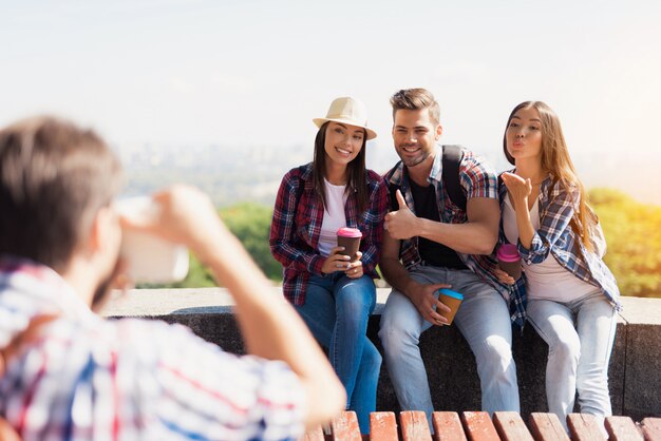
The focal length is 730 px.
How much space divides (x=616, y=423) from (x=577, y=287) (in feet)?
3.99

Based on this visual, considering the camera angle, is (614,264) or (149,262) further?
(614,264)

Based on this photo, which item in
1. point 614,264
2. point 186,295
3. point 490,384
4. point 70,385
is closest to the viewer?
point 70,385

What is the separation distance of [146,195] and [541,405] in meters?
3.51

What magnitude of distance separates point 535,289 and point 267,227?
56.8ft

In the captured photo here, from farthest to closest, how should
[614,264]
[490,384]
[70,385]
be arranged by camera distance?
[614,264]
[490,384]
[70,385]

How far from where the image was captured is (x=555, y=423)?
2.63 m

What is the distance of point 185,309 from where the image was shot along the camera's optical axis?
4188mm

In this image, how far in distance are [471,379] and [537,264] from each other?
0.82 meters

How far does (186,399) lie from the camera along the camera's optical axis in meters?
1.08

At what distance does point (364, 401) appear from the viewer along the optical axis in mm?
3635

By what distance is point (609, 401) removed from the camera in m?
3.75

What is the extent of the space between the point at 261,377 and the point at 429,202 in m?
2.98

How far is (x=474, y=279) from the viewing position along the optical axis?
391cm

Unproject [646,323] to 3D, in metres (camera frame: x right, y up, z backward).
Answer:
(1.76, -0.57, -4.04)

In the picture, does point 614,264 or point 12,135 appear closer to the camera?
point 12,135

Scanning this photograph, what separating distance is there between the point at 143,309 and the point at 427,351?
1.65 meters

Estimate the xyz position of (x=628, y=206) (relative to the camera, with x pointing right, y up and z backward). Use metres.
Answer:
(4.97, 0.24, -12.14)

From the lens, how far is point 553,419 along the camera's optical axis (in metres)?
2.66

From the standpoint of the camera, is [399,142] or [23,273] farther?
[399,142]

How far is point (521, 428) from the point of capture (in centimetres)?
257

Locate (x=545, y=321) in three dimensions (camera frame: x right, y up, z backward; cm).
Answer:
(108, -51, -367)

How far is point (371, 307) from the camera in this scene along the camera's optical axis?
379 centimetres
